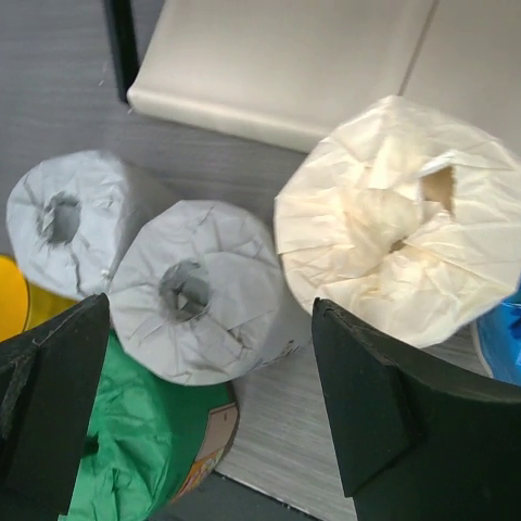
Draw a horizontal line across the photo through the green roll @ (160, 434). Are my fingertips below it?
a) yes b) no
b
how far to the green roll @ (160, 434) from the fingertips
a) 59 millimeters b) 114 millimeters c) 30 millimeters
b
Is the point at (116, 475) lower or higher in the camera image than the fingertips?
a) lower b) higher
a
